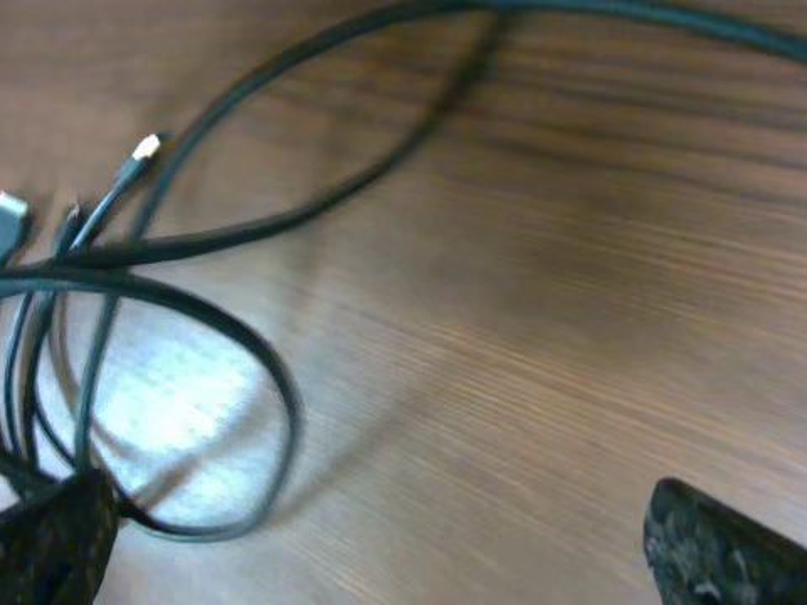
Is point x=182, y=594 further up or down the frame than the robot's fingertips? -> Point x=182, y=594 is further down in the frame.
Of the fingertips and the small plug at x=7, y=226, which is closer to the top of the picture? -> The small plug at x=7, y=226 is nearer the top of the picture than the fingertips.
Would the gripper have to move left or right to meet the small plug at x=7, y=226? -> Left for the small plug at x=7, y=226.
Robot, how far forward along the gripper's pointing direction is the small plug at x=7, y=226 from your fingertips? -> The small plug at x=7, y=226 is 0.225 metres ahead.
